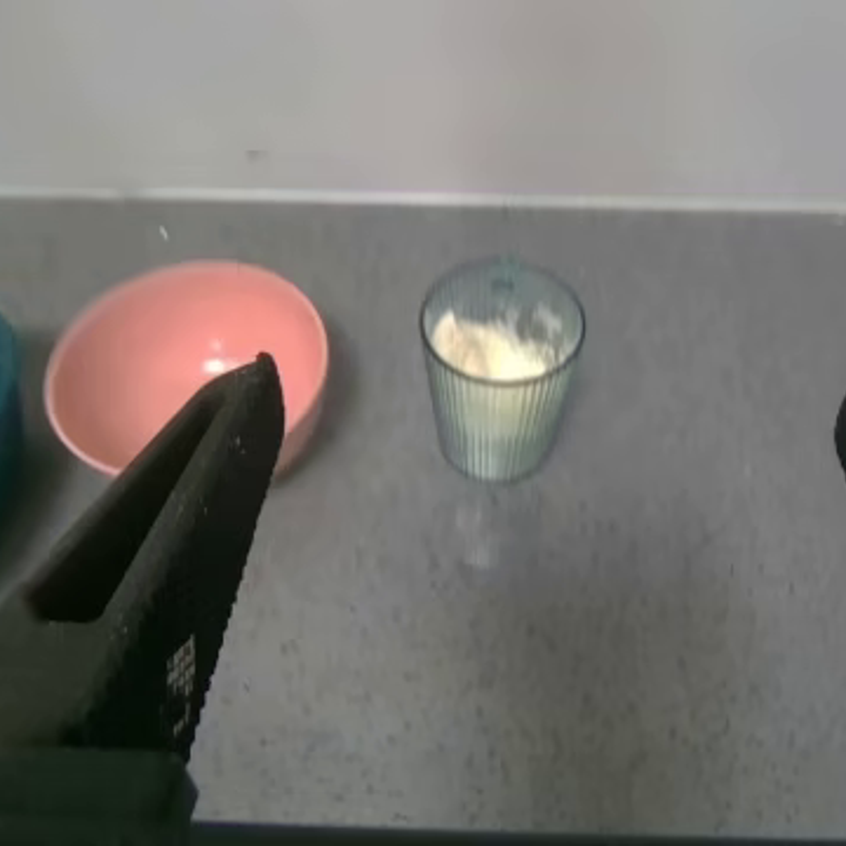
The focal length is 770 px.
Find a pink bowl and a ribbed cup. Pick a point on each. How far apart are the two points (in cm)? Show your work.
Pink bowl: pixel (184, 325), depth: about 45.7 cm
Ribbed cup: pixel (497, 414), depth: about 38.8 cm
Gap across the image: about 19.5 cm
Depth gap = 45.7 - 38.8 = 6.9 cm
Straight-line distance = sqrt(gap across the image^2 + depth gap^2) = sqrt(19.5^2 + 6.9^2) = 20.7 cm
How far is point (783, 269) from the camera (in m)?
0.562
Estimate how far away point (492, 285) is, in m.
0.415
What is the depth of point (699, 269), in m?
0.559
